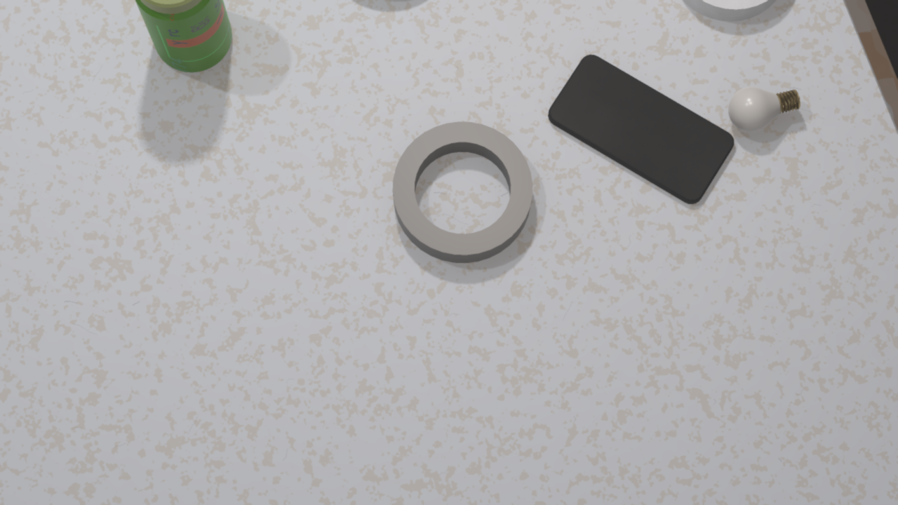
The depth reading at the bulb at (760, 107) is 1.31 meters.
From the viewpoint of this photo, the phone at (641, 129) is 1.33 meters away.
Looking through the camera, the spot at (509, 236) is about 1.29 meters away.
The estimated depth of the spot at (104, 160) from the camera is 1.33 meters.
